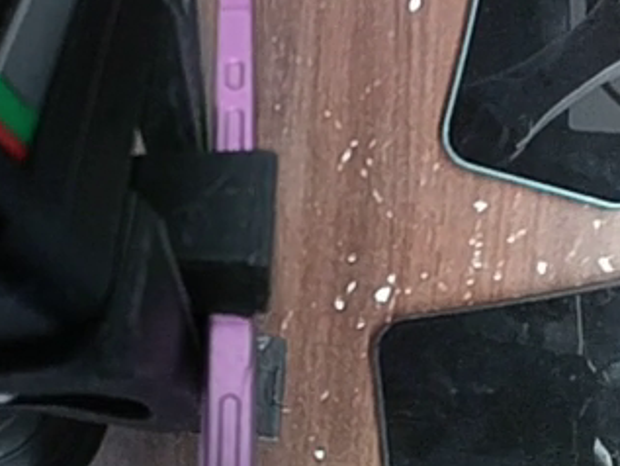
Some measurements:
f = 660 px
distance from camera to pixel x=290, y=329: 0.233 metres
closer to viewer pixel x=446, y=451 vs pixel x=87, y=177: pixel x=87, y=177
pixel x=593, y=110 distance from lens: 0.199 metres
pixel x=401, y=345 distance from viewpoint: 0.216 metres
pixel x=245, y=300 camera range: 0.090 metres
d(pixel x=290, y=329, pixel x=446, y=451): 0.070 metres
